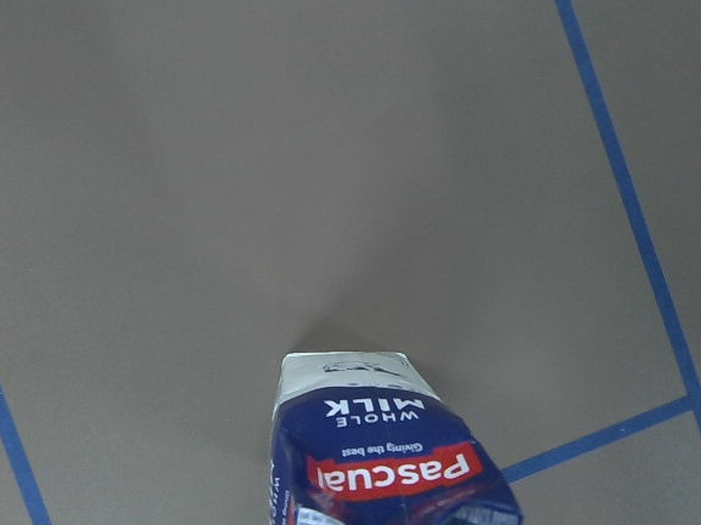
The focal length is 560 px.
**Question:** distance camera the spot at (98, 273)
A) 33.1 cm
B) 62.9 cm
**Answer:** A) 33.1 cm

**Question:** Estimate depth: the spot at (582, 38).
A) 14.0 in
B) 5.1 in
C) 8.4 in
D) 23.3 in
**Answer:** A) 14.0 in

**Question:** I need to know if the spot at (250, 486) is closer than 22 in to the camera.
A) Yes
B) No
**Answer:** A) Yes

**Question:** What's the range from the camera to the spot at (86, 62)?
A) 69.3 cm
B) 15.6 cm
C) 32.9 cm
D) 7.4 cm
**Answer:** C) 32.9 cm

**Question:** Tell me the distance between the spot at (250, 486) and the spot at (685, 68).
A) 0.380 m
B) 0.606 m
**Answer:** A) 0.380 m

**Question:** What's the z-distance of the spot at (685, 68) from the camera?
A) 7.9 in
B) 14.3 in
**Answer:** B) 14.3 in

